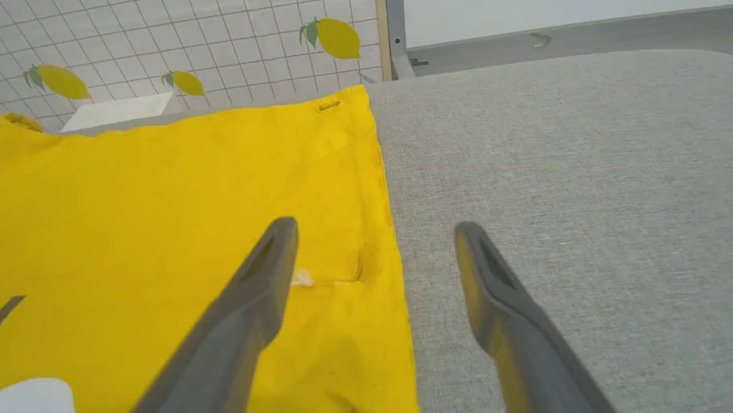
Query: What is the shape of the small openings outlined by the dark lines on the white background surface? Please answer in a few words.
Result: Roughly square
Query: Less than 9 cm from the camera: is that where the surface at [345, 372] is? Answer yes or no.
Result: no
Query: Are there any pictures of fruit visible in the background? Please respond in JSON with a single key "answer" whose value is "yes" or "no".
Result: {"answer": "yes"}
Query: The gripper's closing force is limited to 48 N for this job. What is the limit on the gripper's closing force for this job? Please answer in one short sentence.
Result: The closing force is limited to 48 N.
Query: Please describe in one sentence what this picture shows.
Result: Two blurred gripper fingers are held above a bright yellow cloth lying on a grey textured surface, with a white gridded panel decorated with lemons in the background.
